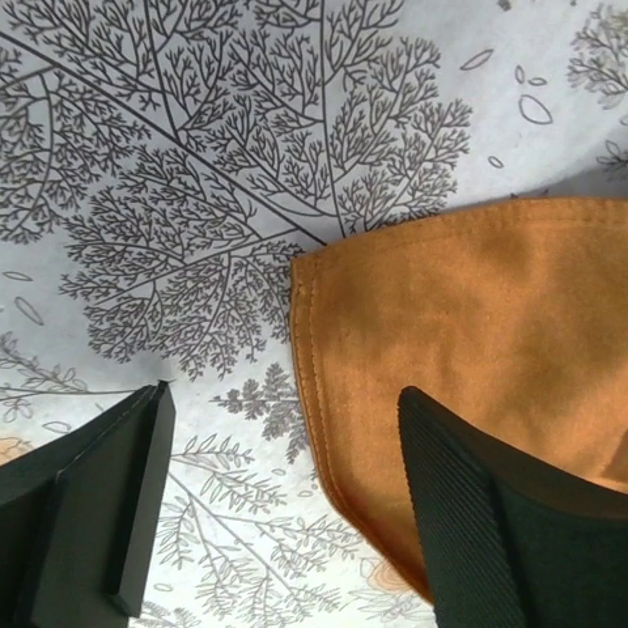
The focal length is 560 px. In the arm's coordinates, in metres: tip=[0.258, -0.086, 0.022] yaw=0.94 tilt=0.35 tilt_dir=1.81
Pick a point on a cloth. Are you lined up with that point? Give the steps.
Cloth: at (611, 326)
Spot straight below the gripper: (272, 363)
Error right in the picture ≈ 0.091 m
Error up in the picture ≈ 0.012 m
Picture right, in the arm's axes = (cos(yaw), sin(yaw)) = (cos(0.94), sin(0.94)) = (0.590, 0.808)
Picture up, in the arm's axes = (-sin(yaw), cos(yaw)) = (-0.808, 0.590)
Move = error right × picture right + error up × picture up = 0.091 × (0.590, 0.808) + 0.012 × (-0.808, 0.590) = (0.044, 0.081) m
New position = tip + move = (0.258, -0.086) + (0.044, 0.081) = (0.302, -0.005) m
Length of the move = √(0.044² + 0.081²) = 0.092 m
Lined up (within 0.02 m)? 0.092 ≥ 0.02, so no
